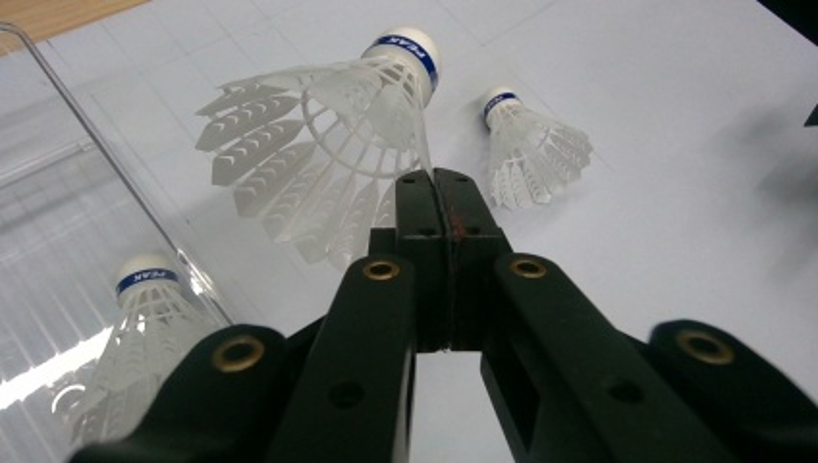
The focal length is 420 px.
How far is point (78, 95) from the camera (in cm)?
24.4
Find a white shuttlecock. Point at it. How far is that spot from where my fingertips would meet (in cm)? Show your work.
Where the fingertips would meet: pixel (428, 213), depth: about 10.8 cm
White shuttlecock: pixel (541, 149), depth: about 26.9 cm
Forward = object depth - fingertip depth = 26.9 - 10.8 = 16.1 cm
Right of the fingertips: about 8.0 cm
Down from the fingertips: about -4.9 cm
Straight-line distance = sqrt(forward^2 + right^2 + down^2) = sqrt(16.1^2 + 8.0^2 + (-4.9)^2) = 18.6 cm
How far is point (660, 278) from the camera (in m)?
0.27
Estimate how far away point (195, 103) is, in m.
0.26
